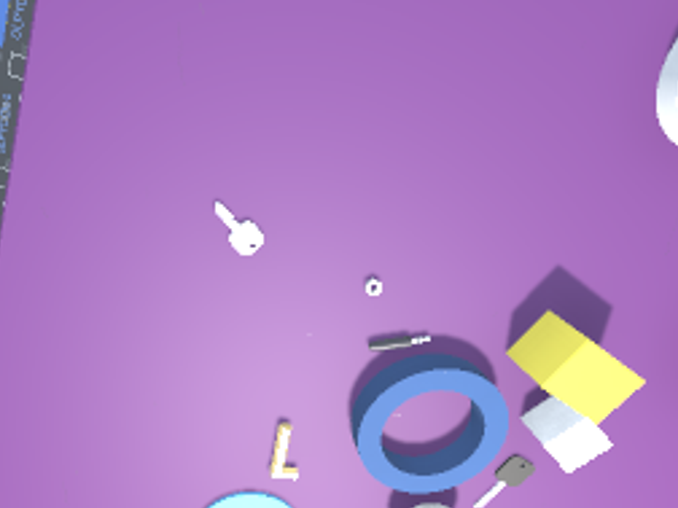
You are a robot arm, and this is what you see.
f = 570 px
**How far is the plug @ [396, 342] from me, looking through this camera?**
I'd estimate 41.7 cm.

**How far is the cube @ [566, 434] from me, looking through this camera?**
I'd estimate 43.4 cm.

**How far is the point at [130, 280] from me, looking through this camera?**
I'd estimate 36.8 cm.

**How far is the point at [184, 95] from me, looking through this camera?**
I'd estimate 34.5 cm.

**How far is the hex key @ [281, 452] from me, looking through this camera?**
I'd estimate 42.4 cm.

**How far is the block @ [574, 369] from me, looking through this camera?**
I'd estimate 39.9 cm.

